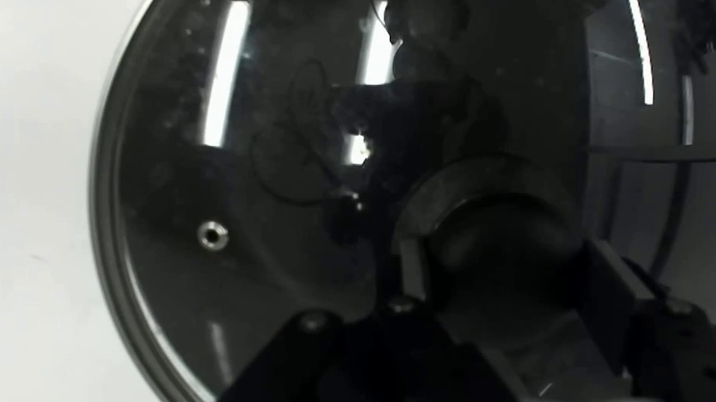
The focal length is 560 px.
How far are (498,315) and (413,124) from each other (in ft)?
0.253

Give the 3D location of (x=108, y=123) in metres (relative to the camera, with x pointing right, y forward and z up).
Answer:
(-0.085, 0.201, 0.027)

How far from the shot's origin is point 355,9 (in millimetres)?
195

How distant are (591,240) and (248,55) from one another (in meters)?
0.128

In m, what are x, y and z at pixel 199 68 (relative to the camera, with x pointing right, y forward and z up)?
(-0.054, 0.200, 0.046)

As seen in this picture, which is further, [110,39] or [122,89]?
[110,39]

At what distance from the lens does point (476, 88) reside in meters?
0.199

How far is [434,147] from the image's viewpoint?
201 millimetres

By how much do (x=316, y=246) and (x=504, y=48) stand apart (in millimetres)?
98

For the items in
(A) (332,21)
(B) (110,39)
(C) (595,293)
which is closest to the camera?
(C) (595,293)

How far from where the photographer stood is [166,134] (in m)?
0.204

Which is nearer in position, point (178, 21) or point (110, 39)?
point (178, 21)

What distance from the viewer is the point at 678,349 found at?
0.102 metres

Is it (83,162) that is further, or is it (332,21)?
(83,162)

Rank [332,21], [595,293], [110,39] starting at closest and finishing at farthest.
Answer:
1. [595,293]
2. [332,21]
3. [110,39]

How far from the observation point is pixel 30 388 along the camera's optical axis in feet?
1.168

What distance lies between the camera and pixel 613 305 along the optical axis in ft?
0.460

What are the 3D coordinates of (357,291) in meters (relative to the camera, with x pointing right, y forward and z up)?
(0.000, 0.210, -0.034)

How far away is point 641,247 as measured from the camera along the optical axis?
0.214m

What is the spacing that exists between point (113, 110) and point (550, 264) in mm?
153

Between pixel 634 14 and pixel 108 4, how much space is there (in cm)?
24.7

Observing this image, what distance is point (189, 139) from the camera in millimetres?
204

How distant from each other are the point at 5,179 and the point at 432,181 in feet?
0.853
